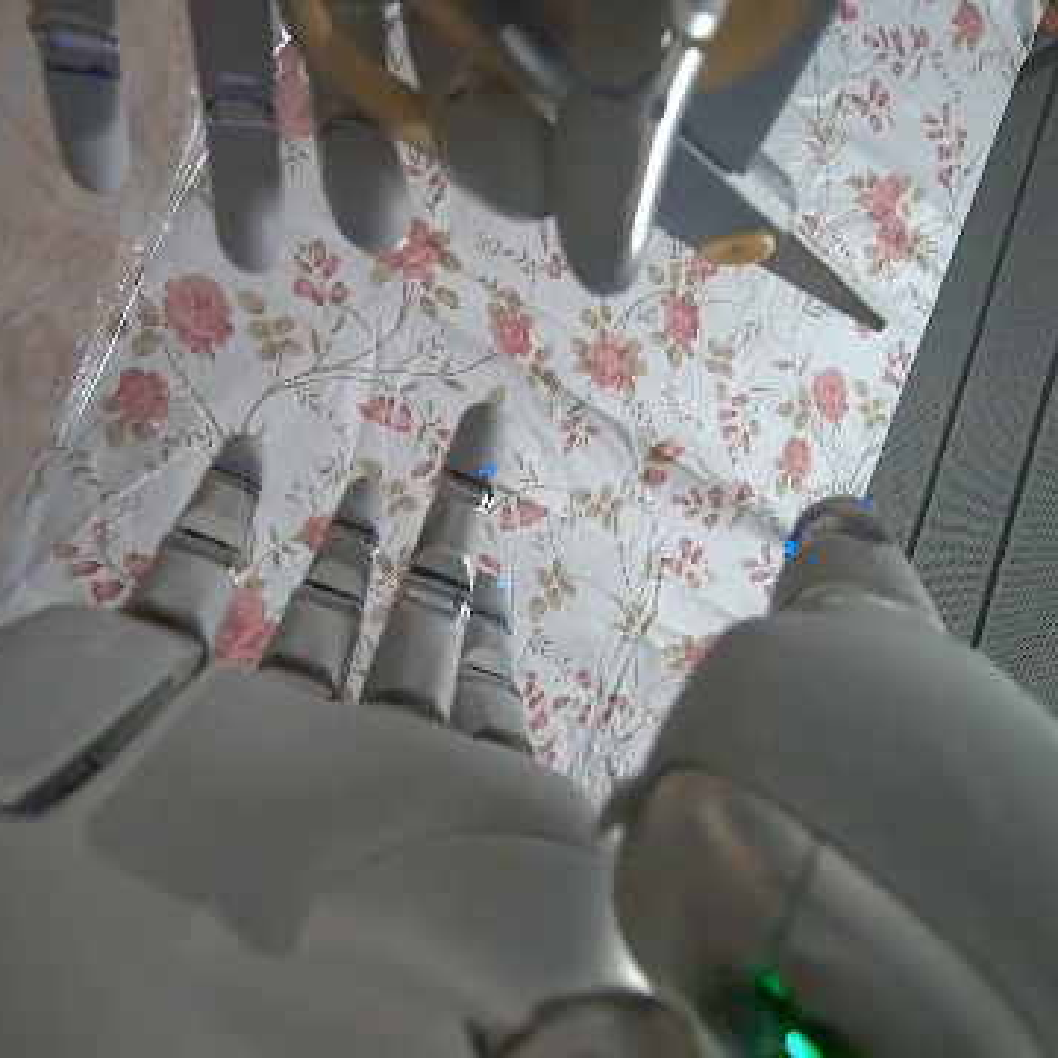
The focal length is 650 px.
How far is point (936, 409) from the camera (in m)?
1.649
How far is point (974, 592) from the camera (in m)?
1.377
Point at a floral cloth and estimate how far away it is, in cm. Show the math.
Position in the image: (700, 395)
Edge pixels: (188, 201), (875, 453)
Apparent size = sqrt((875 - 188)**2 + (453 - 201)**2) = 732 px
True size ~ 84.0 cm
Depth = focal length * true size / apparent size = 650 * 84.0 / 732 = 74.6 cm
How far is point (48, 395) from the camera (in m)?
0.509
